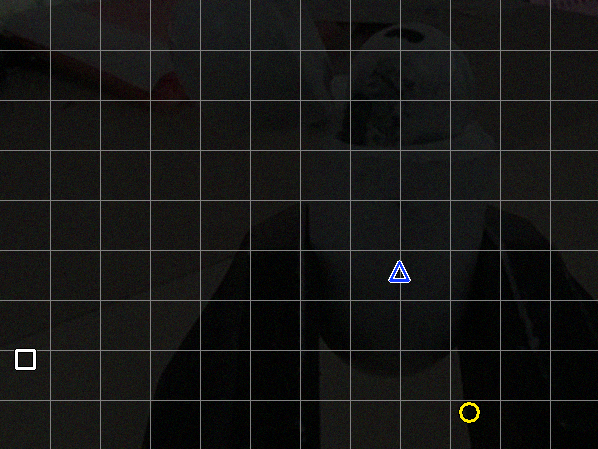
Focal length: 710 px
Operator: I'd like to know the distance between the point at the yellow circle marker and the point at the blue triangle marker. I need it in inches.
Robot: 0.8 inches
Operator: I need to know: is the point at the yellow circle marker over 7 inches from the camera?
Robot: no
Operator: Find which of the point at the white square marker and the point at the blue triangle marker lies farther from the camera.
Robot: the point at the white square marker
